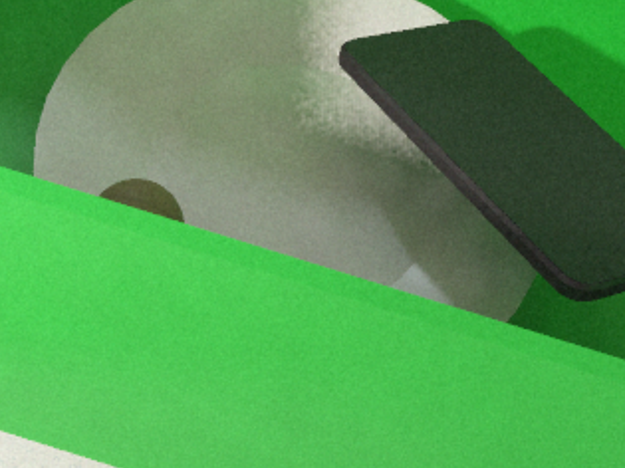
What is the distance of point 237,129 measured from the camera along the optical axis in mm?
689

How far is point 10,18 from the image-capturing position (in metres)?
0.71

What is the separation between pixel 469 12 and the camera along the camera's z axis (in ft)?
2.44

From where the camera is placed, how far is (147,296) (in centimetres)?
50.1

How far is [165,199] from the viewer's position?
2.043ft

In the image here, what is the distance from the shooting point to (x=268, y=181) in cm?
67.9

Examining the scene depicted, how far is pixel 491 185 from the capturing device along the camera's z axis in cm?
62.0

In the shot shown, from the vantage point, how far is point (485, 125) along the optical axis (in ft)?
2.13

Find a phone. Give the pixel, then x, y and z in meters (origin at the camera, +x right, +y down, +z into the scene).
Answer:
(530, 159), at (0.082, -0.028, 0.638)
